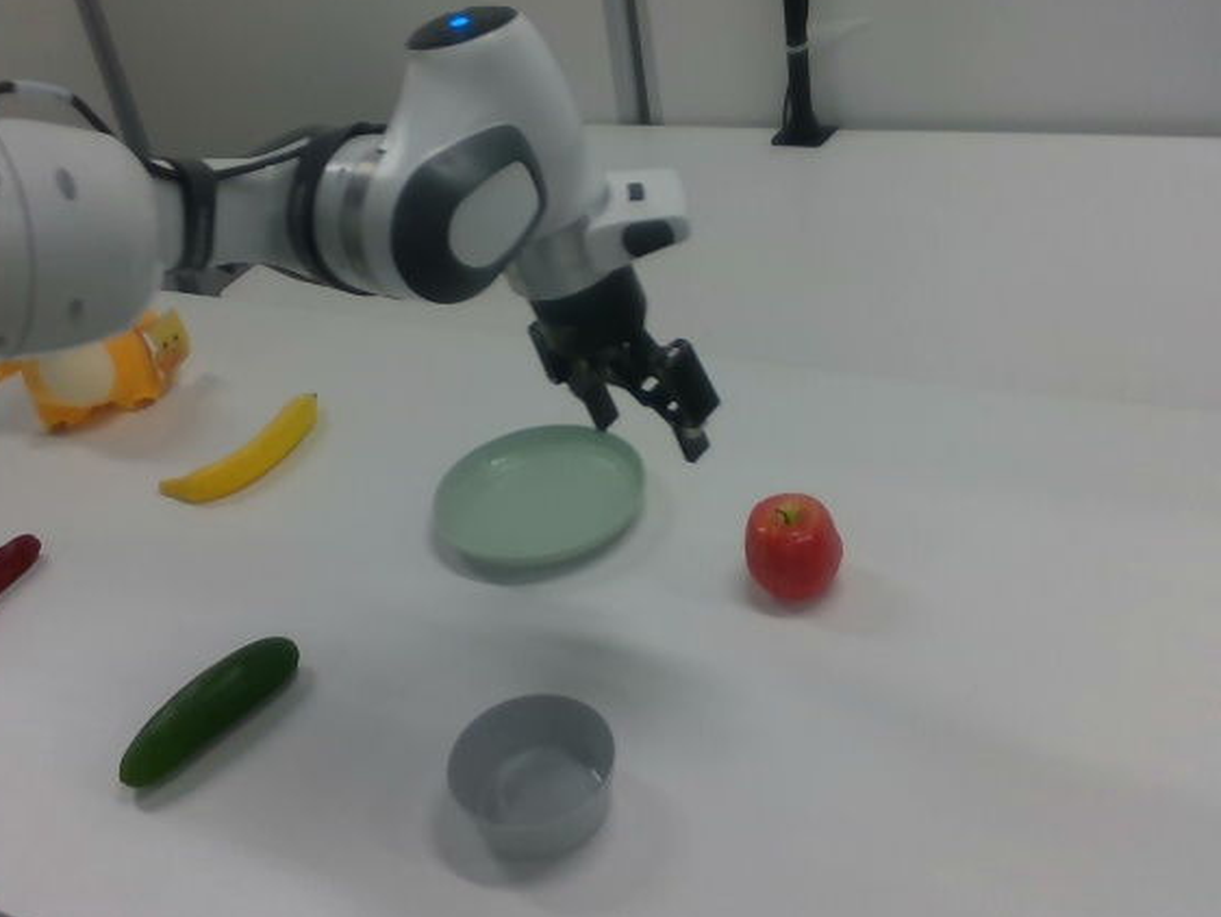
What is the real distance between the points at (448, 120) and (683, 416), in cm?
27.0
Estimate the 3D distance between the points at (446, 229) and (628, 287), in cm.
18.1
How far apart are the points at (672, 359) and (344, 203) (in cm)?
24.6
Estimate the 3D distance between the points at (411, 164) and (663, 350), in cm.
23.4
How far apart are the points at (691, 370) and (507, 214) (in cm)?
19.4
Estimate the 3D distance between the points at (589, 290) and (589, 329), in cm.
2.6
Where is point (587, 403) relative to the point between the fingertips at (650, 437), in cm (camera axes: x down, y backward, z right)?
-2.6, -1.0, -4.6
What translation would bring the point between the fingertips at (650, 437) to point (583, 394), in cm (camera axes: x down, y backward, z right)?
-3.2, -1.0, -4.9
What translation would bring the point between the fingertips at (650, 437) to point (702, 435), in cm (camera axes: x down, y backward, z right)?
-0.3, 5.1, 3.2
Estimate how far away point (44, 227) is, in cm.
56.1
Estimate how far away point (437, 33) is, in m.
0.76
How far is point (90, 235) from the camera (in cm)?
57.7
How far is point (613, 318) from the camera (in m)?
0.87
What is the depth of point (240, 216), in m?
0.78
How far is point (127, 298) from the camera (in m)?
0.60
